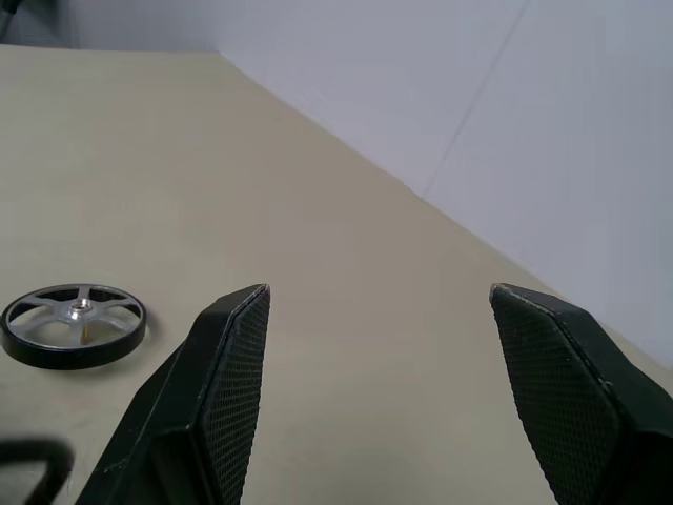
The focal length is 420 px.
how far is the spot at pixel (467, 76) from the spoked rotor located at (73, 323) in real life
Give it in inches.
23.6 inches.
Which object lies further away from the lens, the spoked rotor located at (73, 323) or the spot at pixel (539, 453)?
The spoked rotor located at (73, 323).
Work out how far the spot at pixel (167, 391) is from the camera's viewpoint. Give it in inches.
2.5 inches.
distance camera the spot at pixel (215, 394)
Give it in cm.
6.3 centimetres.
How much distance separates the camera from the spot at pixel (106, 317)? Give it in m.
0.286 metres.
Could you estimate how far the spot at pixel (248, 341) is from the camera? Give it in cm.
8.1 centimetres.
